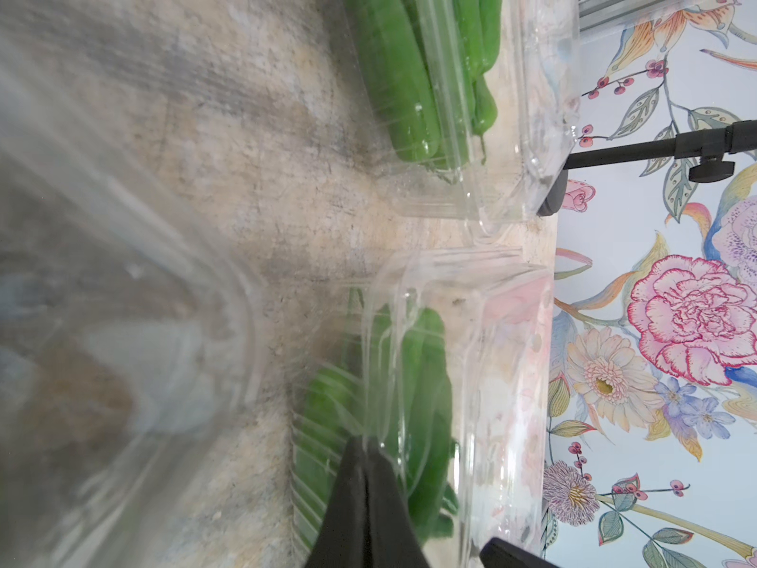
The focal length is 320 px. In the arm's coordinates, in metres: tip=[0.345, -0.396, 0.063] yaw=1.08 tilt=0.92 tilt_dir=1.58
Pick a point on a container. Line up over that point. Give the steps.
Container: at (89, 340)
Spot straight below the gripper: (275, 406)
Offset right in the image ≈ -0.054 m
Offset up in the image ≈ 0.036 m
Image right, in the arm's axes = (cos(yaw), sin(yaw)) = (cos(1.08), sin(1.08)) = (0.471, 0.882)
Image up, in the arm's axes = (-sin(yaw), cos(yaw)) = (-0.882, 0.471)
Move = offset right · image right + offset up · image up = -0.054 · (0.471, 0.882) + 0.036 · (-0.882, 0.471) = (-0.057, -0.031) m
Target = tip + move = (0.345, -0.396) + (-0.057, -0.031) = (0.288, -0.427) m
Distance to move = √((-0.057)² + (-0.031)²) = 0.065 m
Lined up to begin with (within 0.02 m)? 0.065 ≥ 0.02, so no
